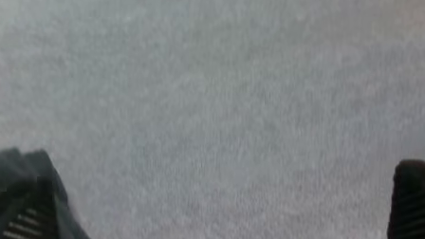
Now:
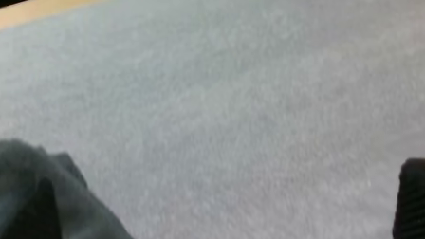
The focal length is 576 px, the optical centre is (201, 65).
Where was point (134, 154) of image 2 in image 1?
[121, 153]
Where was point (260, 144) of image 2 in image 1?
[264, 164]
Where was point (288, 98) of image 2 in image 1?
[299, 104]
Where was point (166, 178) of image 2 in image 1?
[157, 194]
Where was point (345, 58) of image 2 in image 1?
[365, 60]
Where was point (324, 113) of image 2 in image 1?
[337, 133]
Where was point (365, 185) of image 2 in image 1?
[375, 237]
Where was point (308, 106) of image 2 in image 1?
[320, 120]
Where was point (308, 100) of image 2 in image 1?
[321, 111]
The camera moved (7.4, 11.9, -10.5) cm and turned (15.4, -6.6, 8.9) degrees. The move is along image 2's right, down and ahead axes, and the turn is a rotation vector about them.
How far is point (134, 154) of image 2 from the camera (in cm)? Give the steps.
Same point in image 1: (121, 153)
Lens distortion: small
With the camera's turn undone = (121, 153) rotated by (-15.4, 6.6, -8.9) degrees = (212, 328)
Parallax in y = 328 - 154 = 174 px
Pixels from centre = 328 - 65 = 263 px
Depth = (focal length * move down - pixels from centre * move ahead) / parallax = (576 * 11.9 - 263 * (-10.5)) / 174 = (6854.4 - (-2761.5)) / 174 = 9615.9 / 174 = 55.3 cm
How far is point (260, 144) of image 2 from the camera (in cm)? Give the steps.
Same point in image 1: (264, 164)
Lens distortion: small
With the camera's turn undone = (264, 164) rotated by (-15.4, 6.6, -8.9) degrees = (370, 321)
Parallax in y = 321 - 144 = 177 px
Pixels from centre = 321 - 65 = 256 px
Depth = (focal length * move down - pixels from centre * move ahead) / parallax = (576 * 11.9 - 256 * (-10.5)) / 177 = (6854.4 - (-2688)) / 177 = 9542.4 / 177 = 53.9 cm
